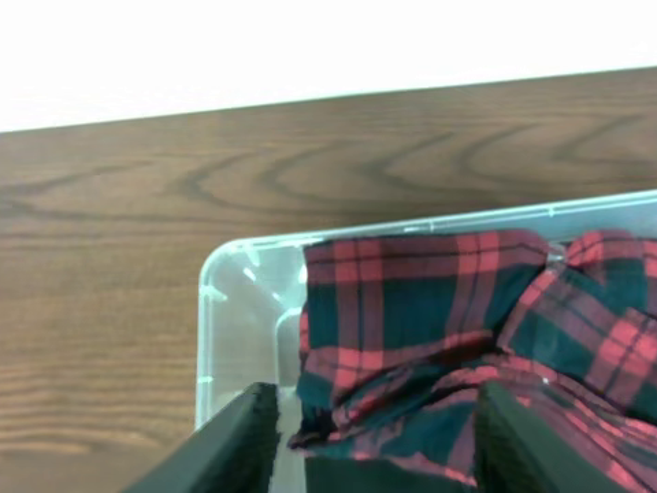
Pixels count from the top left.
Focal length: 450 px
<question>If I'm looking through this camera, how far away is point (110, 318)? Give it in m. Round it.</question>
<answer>Around 0.44 m.</answer>
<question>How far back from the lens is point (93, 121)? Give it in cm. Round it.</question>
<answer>Around 54 cm.</answer>
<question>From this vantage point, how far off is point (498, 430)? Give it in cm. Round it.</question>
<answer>Around 7 cm.</answer>
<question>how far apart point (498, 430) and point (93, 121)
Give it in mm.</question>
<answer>Around 581 mm.</answer>
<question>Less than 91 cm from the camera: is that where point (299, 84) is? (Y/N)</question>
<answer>Y.</answer>
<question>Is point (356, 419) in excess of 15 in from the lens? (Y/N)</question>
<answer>N.</answer>
